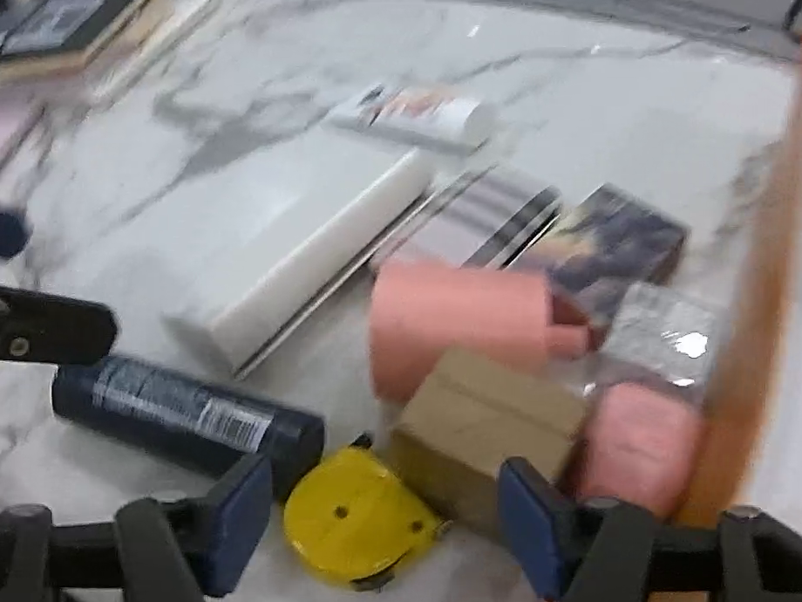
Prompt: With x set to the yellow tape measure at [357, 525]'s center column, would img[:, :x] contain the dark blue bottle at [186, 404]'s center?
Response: Yes.

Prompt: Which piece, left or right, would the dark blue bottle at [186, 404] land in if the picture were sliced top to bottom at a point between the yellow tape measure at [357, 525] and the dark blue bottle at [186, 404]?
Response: Left.

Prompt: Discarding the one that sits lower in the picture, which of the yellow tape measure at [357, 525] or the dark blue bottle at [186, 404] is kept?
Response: The dark blue bottle.

